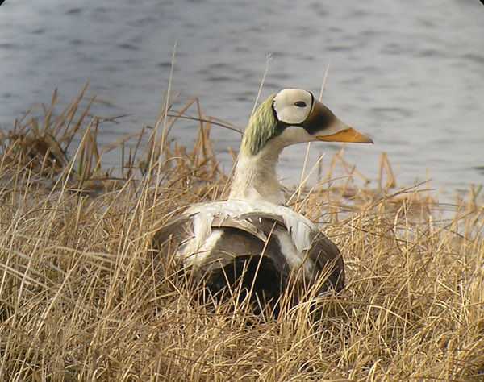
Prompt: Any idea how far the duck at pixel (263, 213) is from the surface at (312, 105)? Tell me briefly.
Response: 0.15m

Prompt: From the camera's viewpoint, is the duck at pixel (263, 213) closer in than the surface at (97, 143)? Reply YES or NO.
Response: YES.

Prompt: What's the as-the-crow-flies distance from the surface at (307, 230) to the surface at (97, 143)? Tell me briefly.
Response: Close to 0.51m.

